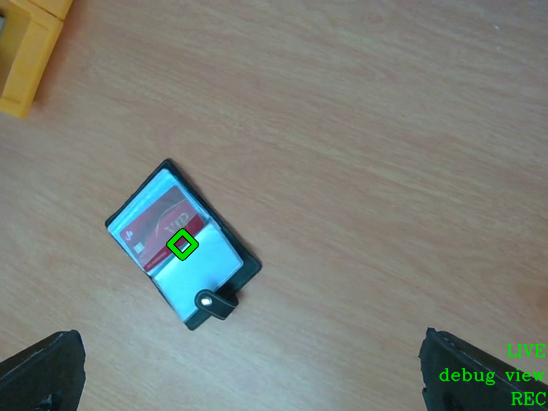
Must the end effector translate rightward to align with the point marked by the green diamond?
no
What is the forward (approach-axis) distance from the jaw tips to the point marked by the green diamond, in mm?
260
